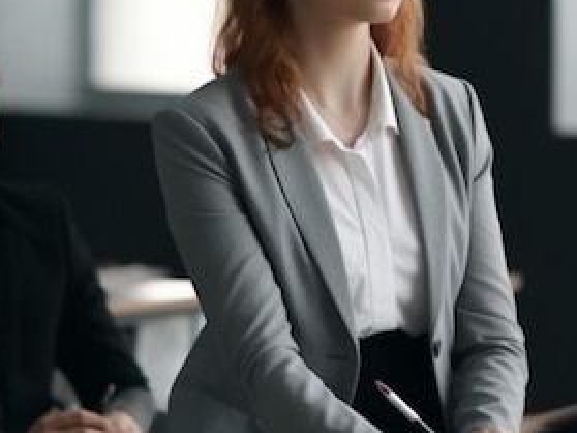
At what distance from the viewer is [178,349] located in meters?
8.28

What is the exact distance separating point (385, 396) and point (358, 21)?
1.73 feet

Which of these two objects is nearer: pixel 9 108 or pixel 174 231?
pixel 174 231

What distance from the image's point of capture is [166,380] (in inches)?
329

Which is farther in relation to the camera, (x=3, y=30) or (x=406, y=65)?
(x=3, y=30)

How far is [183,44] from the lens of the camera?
1169 centimetres

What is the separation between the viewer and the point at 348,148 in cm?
440

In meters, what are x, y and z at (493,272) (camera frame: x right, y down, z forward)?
(0.26, 0.07, 4.55)

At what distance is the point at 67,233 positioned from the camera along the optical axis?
576 cm

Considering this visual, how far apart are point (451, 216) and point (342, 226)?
7.8 inches

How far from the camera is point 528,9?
9582 millimetres

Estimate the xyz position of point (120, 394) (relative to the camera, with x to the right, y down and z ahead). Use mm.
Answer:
(-266, 282, 5693)

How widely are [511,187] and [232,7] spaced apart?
5.13m

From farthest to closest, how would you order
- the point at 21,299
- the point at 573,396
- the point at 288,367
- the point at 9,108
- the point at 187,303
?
1. the point at 9,108
2. the point at 573,396
3. the point at 187,303
4. the point at 21,299
5. the point at 288,367

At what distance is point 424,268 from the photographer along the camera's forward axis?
438 cm

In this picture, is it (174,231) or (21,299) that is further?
(21,299)

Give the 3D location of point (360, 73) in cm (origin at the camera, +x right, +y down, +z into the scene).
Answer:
(9, -18, 452)

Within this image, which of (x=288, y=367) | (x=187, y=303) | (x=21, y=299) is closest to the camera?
(x=288, y=367)

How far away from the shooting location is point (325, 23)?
176 inches

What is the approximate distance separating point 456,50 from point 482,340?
542 cm

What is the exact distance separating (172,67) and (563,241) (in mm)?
2513

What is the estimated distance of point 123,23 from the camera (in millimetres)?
11925

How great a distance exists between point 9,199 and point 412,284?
4.89ft
